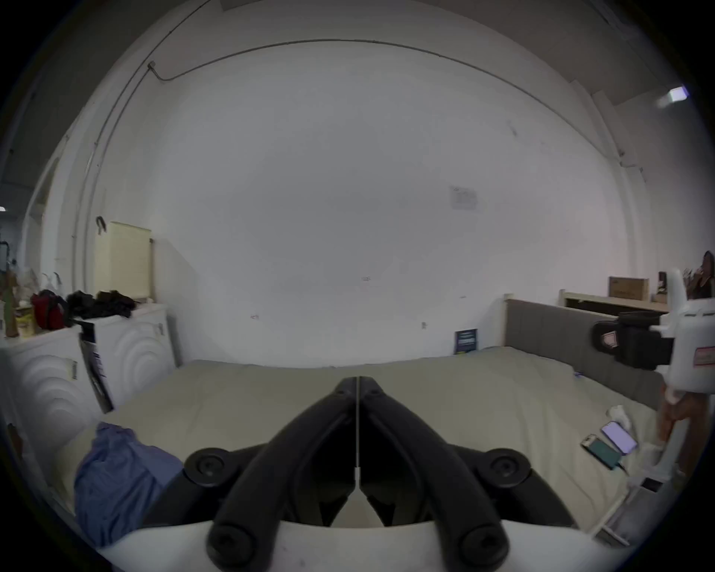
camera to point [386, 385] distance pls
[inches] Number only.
34.4
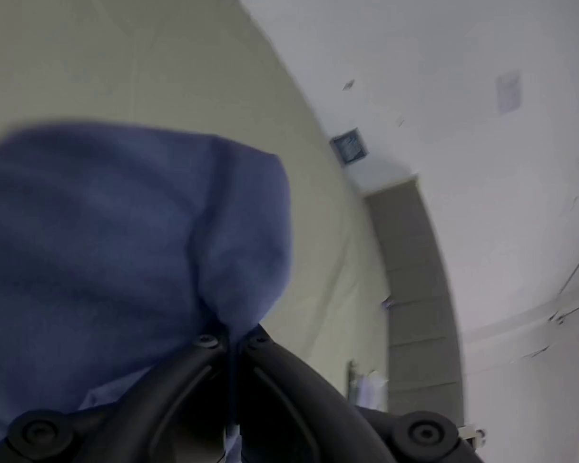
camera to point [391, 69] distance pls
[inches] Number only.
38.4
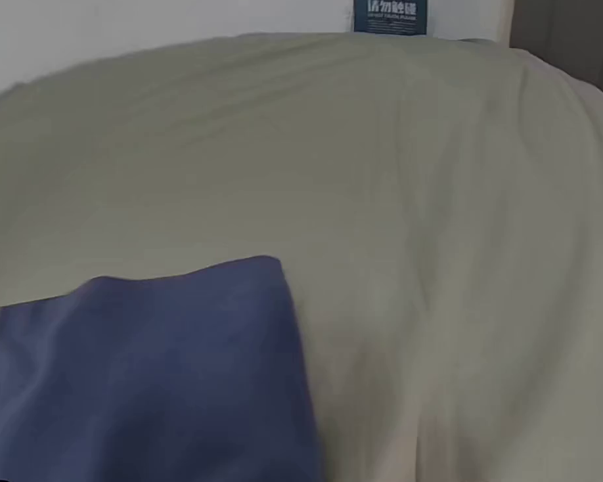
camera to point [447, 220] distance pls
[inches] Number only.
9.1
